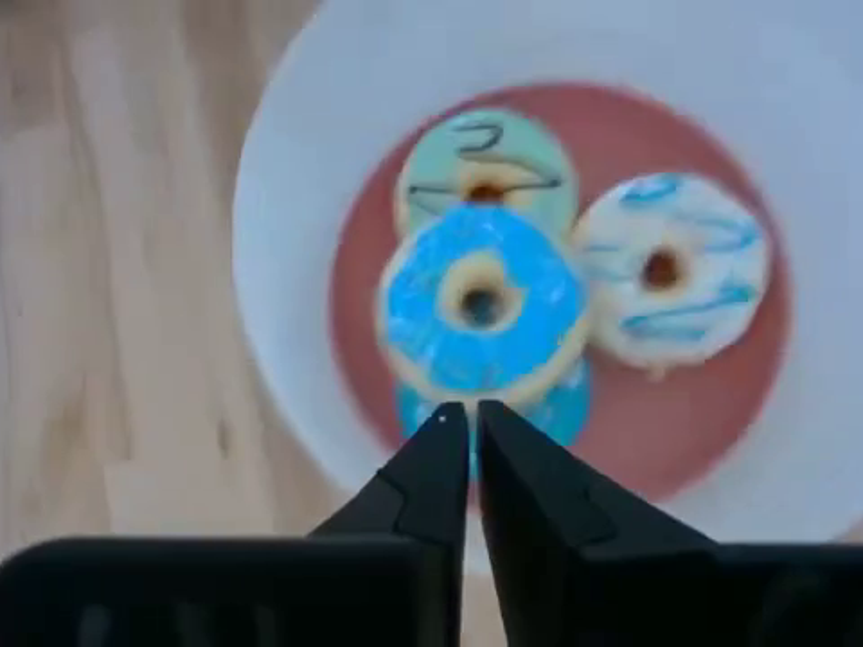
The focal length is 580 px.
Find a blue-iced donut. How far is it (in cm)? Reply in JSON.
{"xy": [482, 320], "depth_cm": 22.1}
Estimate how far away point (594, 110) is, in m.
0.26
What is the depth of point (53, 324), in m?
0.33
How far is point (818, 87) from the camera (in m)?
0.27
